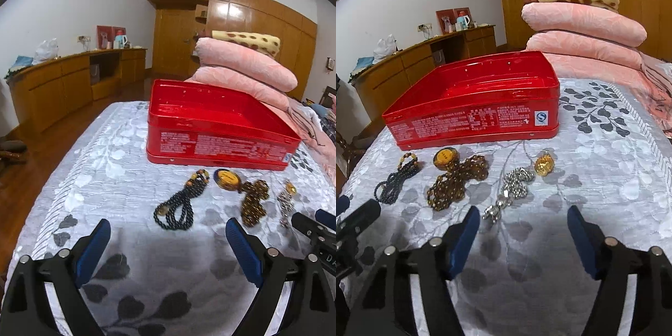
**Question:** Could you work out the distance between the open red tin box near <479, 108> and the gold pendant near <544, 165>? Answer in a sentence.
**Answer:** From the open red tin box near <479, 108> to the gold pendant near <544, 165> it is 9.3 centimetres.

**Question:** In this photo, does the amber pendant near <457, 179> lie less than 8 centimetres from the point the shot was taken from? Write 1 for yes and 0 for no.
**Answer:** 0

**Question:** Please give distance of the amber pendant near <457, 179> from the spot at pixel <522, 235>. Answer in a sentence.
**Answer:** The segment joining the amber pendant near <457, 179> and the spot at pixel <522, 235> has a length of 8.5 centimetres.

